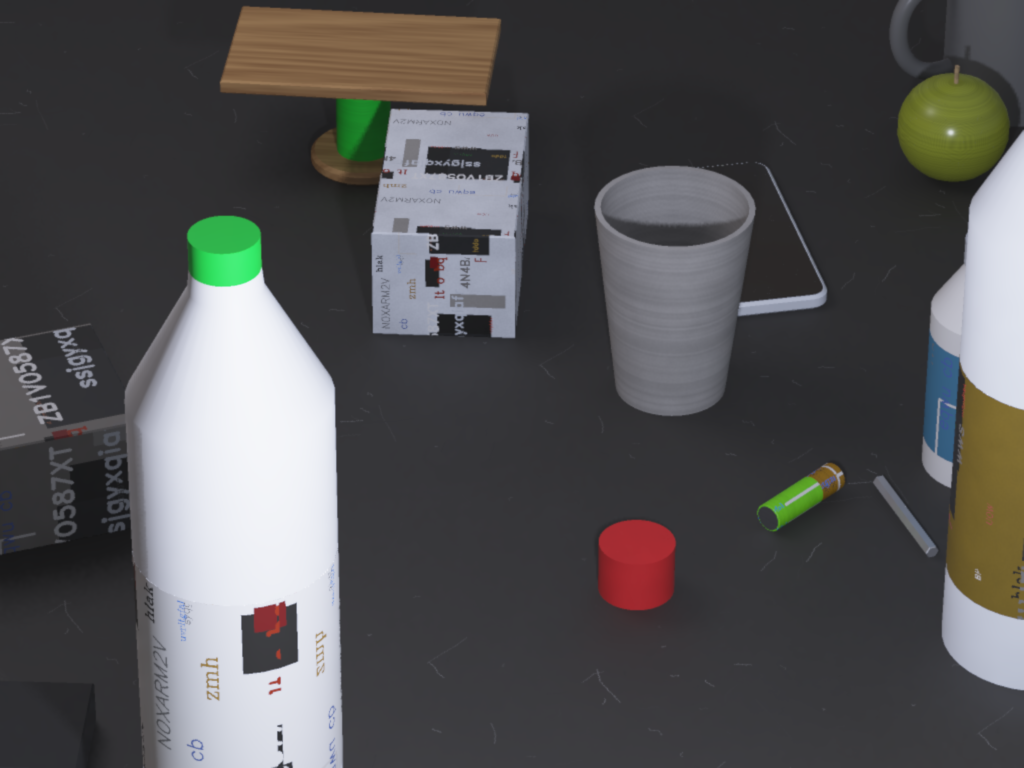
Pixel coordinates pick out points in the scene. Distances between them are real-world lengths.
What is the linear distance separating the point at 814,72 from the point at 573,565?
0.499m

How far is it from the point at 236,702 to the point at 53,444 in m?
0.284

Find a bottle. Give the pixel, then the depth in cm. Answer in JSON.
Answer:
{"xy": [234, 524], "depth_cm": 194.3}

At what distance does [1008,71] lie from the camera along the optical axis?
2.584 m

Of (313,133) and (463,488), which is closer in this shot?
(463,488)

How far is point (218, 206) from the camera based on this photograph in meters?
2.530

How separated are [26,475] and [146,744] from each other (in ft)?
0.789

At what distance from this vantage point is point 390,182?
7.979 ft

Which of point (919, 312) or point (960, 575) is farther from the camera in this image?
point (919, 312)

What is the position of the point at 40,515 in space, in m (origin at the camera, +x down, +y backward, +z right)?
(0.063, -2.256, -0.227)

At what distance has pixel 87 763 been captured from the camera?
6.975ft

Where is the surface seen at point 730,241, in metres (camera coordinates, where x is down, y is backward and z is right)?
(-0.070, -2.303, 0.108)

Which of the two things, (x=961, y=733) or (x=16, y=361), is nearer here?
(x=961, y=733)

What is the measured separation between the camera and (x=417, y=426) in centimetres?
235.4

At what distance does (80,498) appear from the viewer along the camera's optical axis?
2259mm

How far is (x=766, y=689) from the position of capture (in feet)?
7.131

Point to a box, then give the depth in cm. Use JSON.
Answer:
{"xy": [450, 224], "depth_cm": 239.7}

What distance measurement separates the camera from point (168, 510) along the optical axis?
6.391 feet

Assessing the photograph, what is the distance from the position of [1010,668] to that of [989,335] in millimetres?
176
